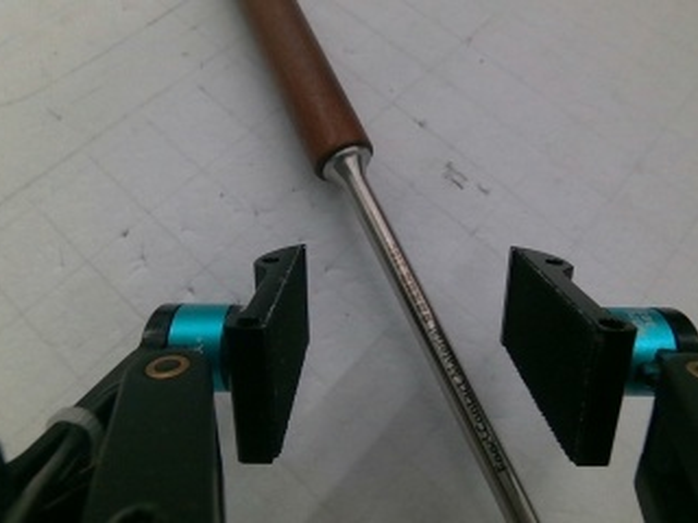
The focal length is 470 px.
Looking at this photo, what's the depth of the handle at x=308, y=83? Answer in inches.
5.1 in

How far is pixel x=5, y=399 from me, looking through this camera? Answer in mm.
111 mm

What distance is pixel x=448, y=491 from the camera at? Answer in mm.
109 mm

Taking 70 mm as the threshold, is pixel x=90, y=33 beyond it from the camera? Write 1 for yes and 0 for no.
1

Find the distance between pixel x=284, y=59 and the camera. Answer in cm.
13.4 cm

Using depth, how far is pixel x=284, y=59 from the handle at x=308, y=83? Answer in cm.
1.2 cm

